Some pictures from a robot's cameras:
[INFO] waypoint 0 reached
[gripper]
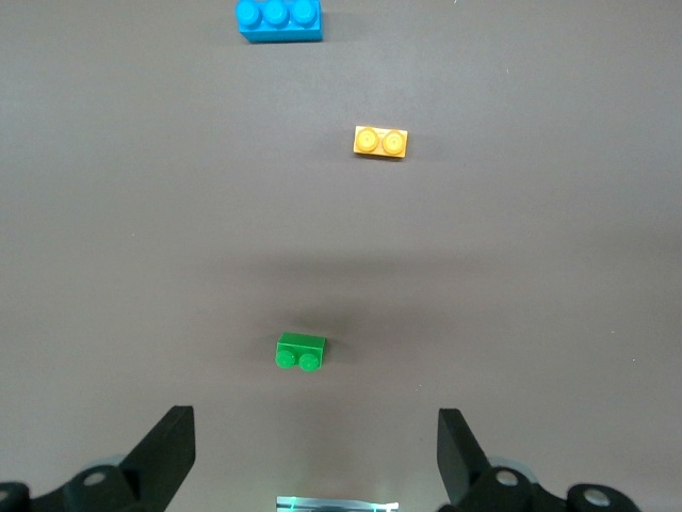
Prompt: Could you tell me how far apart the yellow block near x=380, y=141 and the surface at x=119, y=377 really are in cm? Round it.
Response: 52 cm.

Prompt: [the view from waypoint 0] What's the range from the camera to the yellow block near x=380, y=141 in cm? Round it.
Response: 50 cm.

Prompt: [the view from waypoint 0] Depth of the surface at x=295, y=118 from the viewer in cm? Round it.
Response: 53 cm.

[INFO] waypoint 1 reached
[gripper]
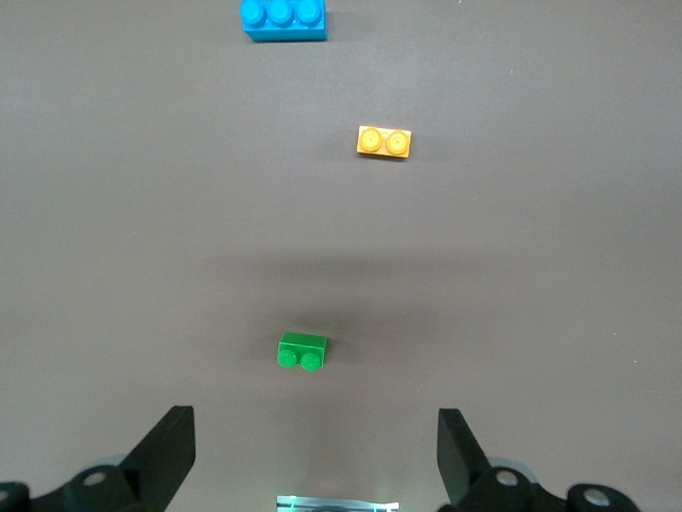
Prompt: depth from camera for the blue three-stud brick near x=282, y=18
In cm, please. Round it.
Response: 46 cm.

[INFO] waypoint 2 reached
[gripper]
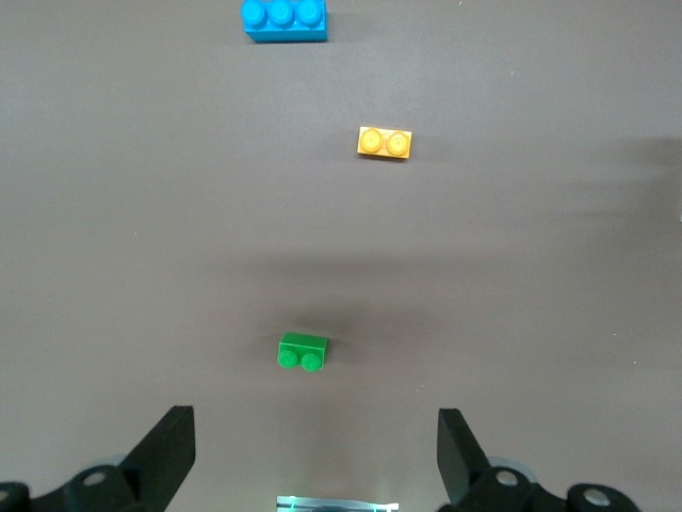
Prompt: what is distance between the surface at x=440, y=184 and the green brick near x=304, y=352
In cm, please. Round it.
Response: 29 cm.

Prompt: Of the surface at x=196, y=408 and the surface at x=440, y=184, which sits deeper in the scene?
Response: The surface at x=196, y=408.

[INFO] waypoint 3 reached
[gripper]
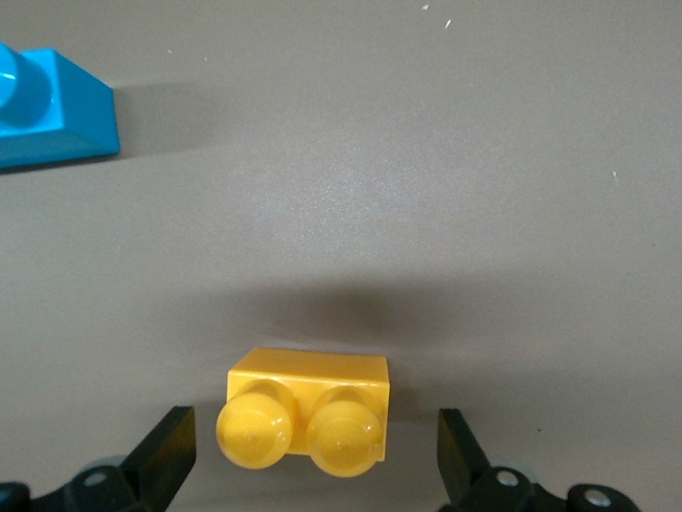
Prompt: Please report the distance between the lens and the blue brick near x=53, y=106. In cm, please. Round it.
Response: 15 cm.

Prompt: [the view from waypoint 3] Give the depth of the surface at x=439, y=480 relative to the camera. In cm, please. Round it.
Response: 20 cm.

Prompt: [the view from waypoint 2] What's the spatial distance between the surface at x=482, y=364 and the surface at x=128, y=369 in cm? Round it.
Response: 53 cm.

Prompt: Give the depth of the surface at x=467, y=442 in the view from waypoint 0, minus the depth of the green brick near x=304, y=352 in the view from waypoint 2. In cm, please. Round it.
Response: -44 cm.

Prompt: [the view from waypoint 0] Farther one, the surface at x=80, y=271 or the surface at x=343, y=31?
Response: The surface at x=80, y=271.

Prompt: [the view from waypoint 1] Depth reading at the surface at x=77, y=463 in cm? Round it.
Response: 68 cm.

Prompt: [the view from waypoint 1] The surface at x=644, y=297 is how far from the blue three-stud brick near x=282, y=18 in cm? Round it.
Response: 58 cm.

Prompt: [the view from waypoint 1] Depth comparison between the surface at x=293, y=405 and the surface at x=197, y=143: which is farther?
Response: The surface at x=293, y=405.

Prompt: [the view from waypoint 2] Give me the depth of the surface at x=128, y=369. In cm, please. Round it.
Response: 63 cm.

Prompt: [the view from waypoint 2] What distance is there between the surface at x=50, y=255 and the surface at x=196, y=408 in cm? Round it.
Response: 31 cm.

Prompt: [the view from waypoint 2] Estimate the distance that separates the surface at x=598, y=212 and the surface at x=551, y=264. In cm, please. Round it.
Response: 9 cm.

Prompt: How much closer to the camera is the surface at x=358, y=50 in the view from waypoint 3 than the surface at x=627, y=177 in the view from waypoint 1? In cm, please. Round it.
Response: 33 cm.

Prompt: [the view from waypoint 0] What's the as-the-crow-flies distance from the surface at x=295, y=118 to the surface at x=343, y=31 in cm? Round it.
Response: 12 cm.

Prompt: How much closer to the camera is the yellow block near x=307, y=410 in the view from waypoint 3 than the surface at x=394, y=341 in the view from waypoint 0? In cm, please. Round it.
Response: 43 cm.

